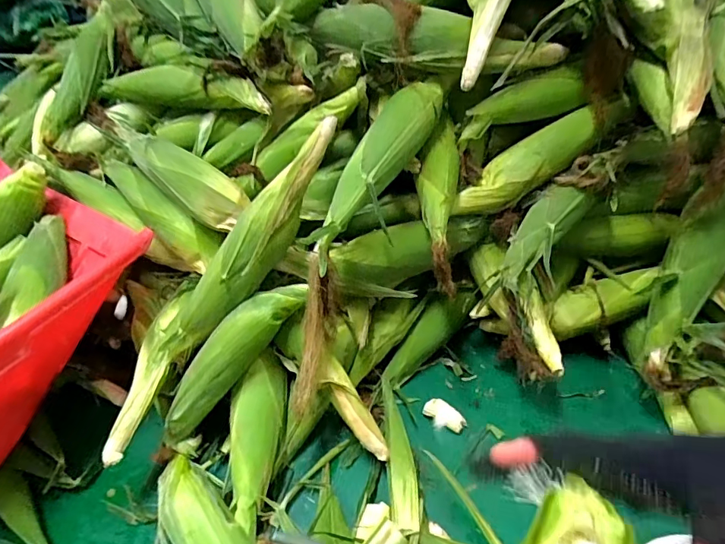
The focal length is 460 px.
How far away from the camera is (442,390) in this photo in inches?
26.23

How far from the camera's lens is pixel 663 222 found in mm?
640

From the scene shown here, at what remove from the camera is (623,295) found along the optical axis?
643mm

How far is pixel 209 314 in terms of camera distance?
55.8 cm

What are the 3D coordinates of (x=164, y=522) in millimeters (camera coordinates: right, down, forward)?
(-220, 278, 507)

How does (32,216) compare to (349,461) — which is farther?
(32,216)

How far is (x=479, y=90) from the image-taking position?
62.2cm

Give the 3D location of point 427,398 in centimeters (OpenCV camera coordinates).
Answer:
(9.3, 18.1, 65.4)

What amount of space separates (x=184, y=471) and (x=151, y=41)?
663mm

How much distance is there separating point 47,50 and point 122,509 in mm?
1041

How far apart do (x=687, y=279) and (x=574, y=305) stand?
0.451 ft

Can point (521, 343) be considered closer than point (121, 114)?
Yes

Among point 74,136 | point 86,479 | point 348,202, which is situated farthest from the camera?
point 74,136

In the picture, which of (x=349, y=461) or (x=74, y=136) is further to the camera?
(x=74, y=136)

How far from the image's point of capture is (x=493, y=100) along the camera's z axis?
59.2cm

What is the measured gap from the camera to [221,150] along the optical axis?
710 mm

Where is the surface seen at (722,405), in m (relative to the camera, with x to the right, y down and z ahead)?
(0.452, 0.167, 0.573)

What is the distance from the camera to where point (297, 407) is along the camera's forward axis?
1.741 feet

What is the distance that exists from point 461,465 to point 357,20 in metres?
0.587

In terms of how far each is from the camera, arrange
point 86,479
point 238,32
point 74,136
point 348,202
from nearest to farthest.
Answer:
point 348,202 → point 86,479 → point 238,32 → point 74,136

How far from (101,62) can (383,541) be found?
80.2 centimetres

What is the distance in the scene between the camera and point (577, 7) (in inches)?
21.06

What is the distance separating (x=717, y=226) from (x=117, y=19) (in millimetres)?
995
